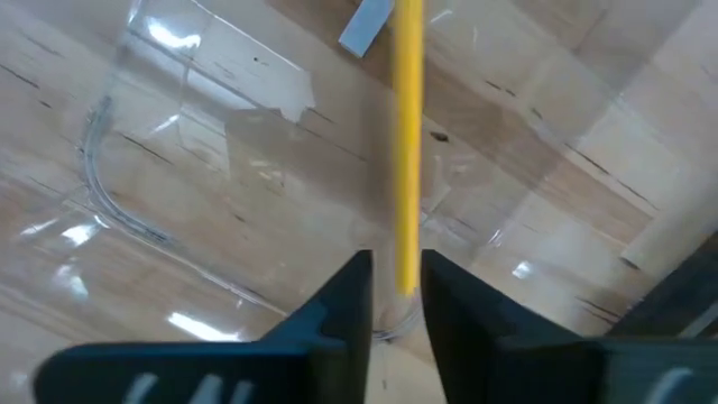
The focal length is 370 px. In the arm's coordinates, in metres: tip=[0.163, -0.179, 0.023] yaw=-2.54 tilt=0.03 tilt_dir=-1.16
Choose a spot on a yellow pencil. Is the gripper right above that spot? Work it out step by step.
Yellow pencil: at (410, 186)
Where the gripper would land: (393, 223)
Offset right in the image ≈ 0.006 m
Offset up in the image ≈ 0.015 m
Image right, in the arm's axes = (cos(yaw), sin(yaw)) = (cos(-2.54), sin(-2.54)) = (-0.824, -0.566)
Image up, in the arm's axes = (-sin(yaw), cos(yaw)) = (0.566, -0.824)
Move = offset right × image right + offset up × image up = 0.006 × (-0.824, -0.566) + 0.015 × (0.566, -0.824) = (0.004, -0.016) m
Target = tip + move = (0.163, -0.179) + (0.004, -0.016) = (0.167, -0.195) m
Length of the move = √(0.004² + (-0.016)²) = 0.016 m
Lined up (within 0.02 m)? 0.016 < 0.02, so yes
